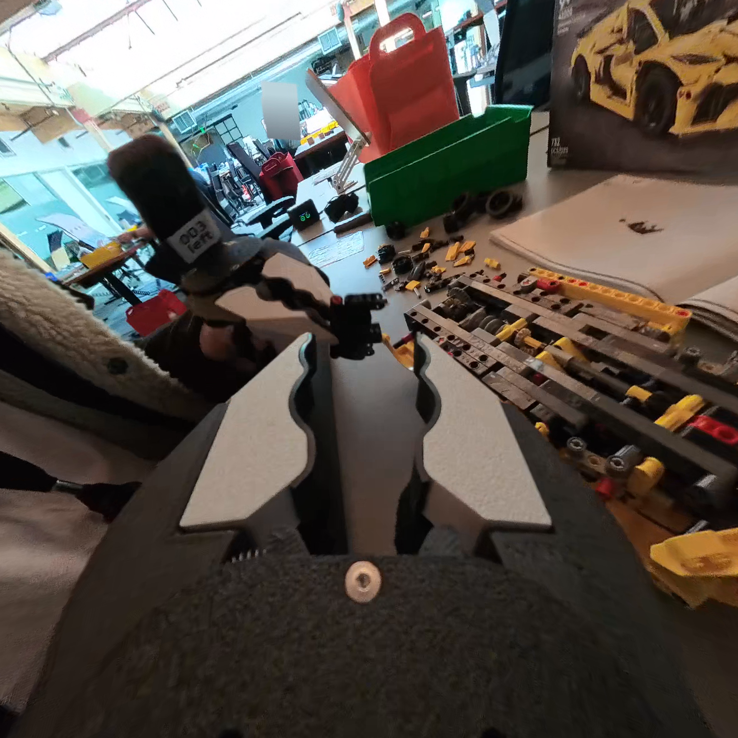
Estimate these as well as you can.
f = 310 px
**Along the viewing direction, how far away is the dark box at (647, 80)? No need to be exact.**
371 millimeters

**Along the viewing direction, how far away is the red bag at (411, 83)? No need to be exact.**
905 millimeters

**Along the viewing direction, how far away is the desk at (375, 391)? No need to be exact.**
310 millimeters

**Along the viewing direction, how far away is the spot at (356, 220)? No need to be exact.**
723 millimeters

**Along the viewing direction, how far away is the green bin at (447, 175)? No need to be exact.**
539 millimeters

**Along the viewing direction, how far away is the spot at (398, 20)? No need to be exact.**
850 millimeters

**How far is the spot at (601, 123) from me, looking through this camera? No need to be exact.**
438 millimeters

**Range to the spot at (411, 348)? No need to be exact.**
289 millimeters

